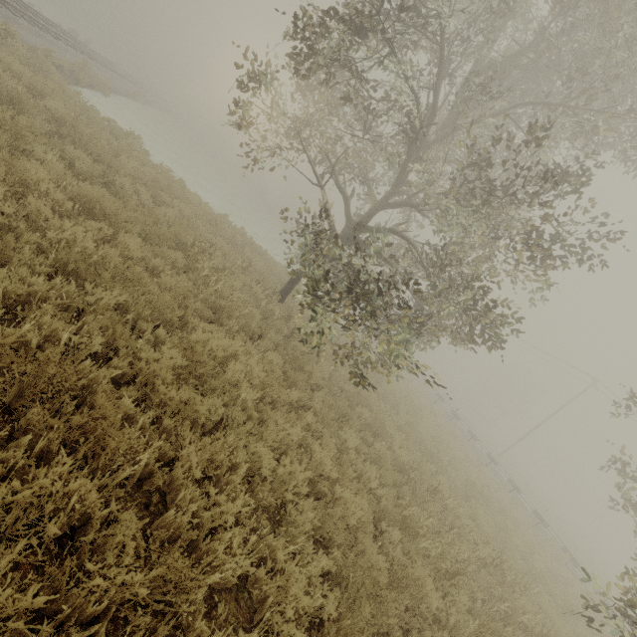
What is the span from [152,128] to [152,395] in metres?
34.1

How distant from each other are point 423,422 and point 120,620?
15.7 meters

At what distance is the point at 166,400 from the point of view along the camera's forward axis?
3744mm

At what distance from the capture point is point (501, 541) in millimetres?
10648

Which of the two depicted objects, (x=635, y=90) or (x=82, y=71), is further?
(x=82, y=71)

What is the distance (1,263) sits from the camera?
3.93 metres

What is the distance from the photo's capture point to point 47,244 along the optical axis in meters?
4.61

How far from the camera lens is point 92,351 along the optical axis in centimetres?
375

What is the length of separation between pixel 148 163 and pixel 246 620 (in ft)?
46.4

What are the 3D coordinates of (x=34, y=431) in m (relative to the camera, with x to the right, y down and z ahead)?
(-2.51, 1.00, 2.81)

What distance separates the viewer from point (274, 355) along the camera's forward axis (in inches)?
286

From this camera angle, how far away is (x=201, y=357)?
4.88 m

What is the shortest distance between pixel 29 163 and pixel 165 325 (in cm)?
373

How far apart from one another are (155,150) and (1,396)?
22161 millimetres

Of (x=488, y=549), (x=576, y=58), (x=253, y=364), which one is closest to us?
(x=253, y=364)

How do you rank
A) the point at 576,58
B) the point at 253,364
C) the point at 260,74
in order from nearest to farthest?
the point at 253,364 → the point at 260,74 → the point at 576,58

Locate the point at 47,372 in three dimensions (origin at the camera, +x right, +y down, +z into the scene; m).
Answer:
(-2.52, 0.50, 2.96)

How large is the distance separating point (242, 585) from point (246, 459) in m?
1.32

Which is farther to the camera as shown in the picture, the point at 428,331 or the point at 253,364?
the point at 428,331

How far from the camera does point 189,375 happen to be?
4.91 m

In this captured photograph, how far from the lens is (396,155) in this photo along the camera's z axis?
8805 mm

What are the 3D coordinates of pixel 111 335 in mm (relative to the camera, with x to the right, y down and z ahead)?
(-2685, 226, 4141)
